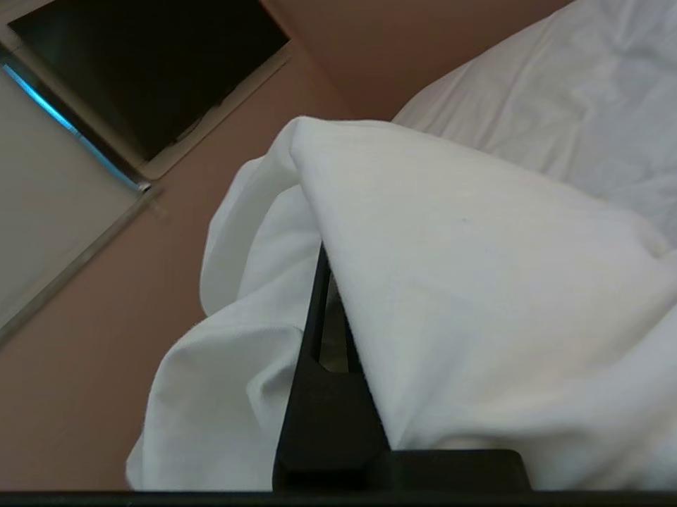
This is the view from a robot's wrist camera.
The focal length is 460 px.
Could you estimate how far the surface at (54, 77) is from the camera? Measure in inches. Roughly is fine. About 59 in
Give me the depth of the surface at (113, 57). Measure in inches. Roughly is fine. About 62 in
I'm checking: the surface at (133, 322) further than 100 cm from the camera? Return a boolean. True
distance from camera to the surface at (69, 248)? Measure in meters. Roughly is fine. About 1.61 m
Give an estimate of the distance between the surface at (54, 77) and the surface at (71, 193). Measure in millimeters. About 390 mm
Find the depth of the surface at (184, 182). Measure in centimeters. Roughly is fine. About 163 cm
